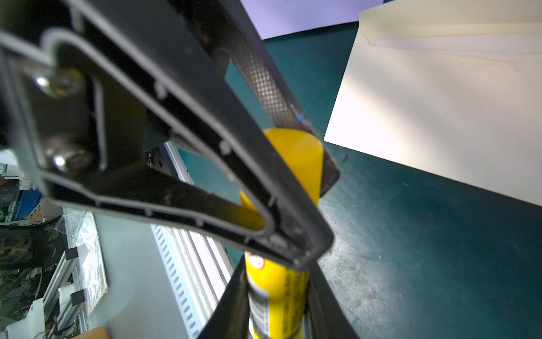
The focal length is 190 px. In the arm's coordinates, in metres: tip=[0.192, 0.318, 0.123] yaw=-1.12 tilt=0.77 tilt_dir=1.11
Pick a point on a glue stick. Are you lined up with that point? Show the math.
Glue stick: at (278, 282)
Where the gripper would land if lowered straight down: (281, 268)
Gap right in the picture ≈ 0.012 m
Gap up in the picture ≈ 0.006 m (as if seen from straight overhead; perspective puts the point's pixel below the landing spot)
Picture right, in the arm's axes = (cos(yaw), sin(yaw)) = (cos(-1.12), sin(-1.12)) = (0.436, -0.900)
Picture up, in the arm's axes = (-sin(yaw), cos(yaw)) = (0.900, 0.436)
Move = gap right × picture right + gap up × picture up = 0.012 × (0.436, -0.900) + 0.006 × (0.900, 0.436) = (0.011, -0.008) m
Goal = tip + move = (0.192, 0.318) + (0.011, -0.008) = (0.203, 0.310) m
Length of the move = √(0.011² + (-0.008)²) = 0.014 m
Lined up (within 0.02 m)? 0.014 < 0.02, so yes
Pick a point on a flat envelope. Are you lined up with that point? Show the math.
Flat envelope: at (439, 112)
Where the gripper would land if lowered straight down: (281, 268)
Gap right in the picture ≈ 0.088 m
Gap up in the picture ≈ 0.094 m
Picture right, in the arm's axes = (cos(yaw), sin(yaw)) = (cos(-1.12), sin(-1.12)) = (0.436, -0.900)
Picture up, in the arm's axes = (-sin(yaw), cos(yaw)) = (0.900, 0.436)
Move = gap right × picture right + gap up × picture up = 0.088 × (0.436, -0.900) + 0.094 × (0.900, 0.436) = (0.123, -0.038) m
Goal = tip + move = (0.192, 0.318) + (0.123, -0.038) = (0.315, 0.280) m
Length of the move = √(0.123² + (-0.038)²) = 0.129 m
Lined up (within 0.02 m)? 0.129 ≥ 0.02, so no
